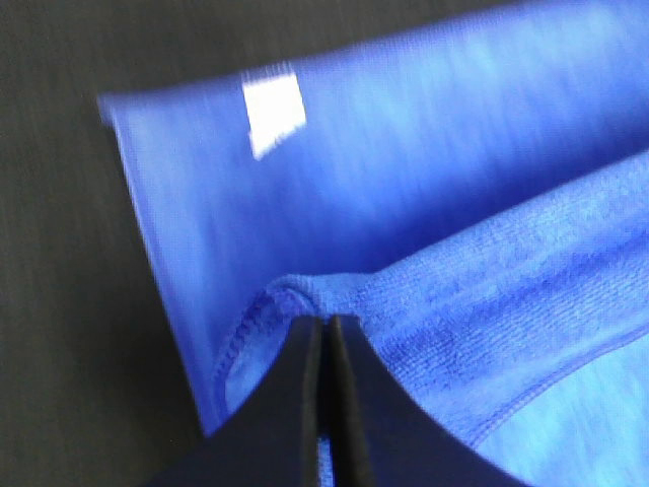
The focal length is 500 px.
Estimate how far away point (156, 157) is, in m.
0.216
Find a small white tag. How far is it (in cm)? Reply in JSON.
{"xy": [274, 98], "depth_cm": 23.1}
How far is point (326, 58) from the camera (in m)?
0.239
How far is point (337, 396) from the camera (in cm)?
9.1
